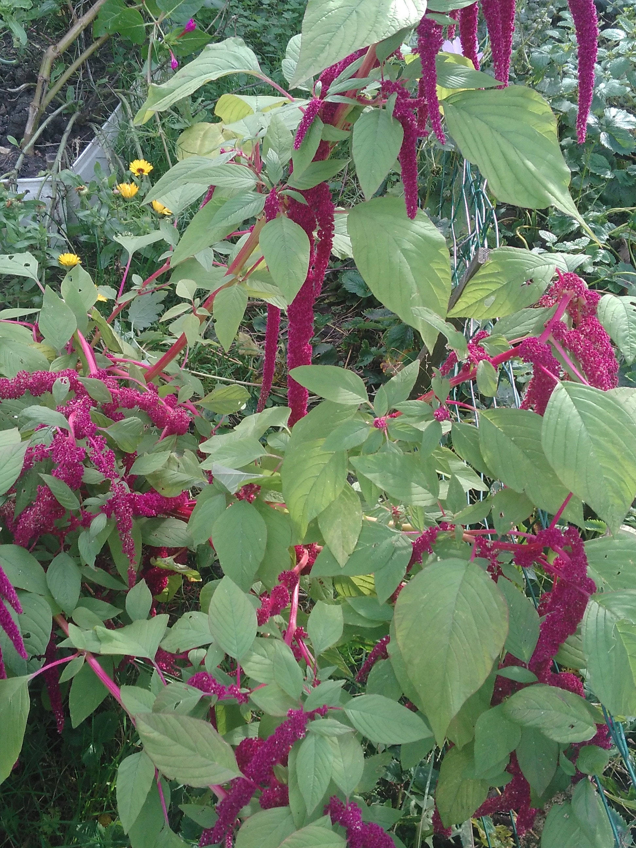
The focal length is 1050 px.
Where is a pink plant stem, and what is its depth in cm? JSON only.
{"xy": [292, 615], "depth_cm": 95.7}
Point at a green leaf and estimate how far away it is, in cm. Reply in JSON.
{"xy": [449, 634], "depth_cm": 79.3}
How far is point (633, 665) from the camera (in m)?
0.79
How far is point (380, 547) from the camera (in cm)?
89.8
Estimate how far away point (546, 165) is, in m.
0.77
